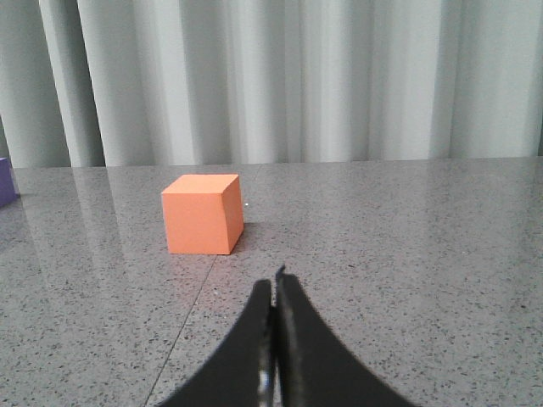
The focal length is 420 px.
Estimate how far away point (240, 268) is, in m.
0.367
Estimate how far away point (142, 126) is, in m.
0.739
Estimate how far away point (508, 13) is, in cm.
61.5
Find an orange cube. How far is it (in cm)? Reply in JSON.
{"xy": [202, 213], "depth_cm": 38.3}
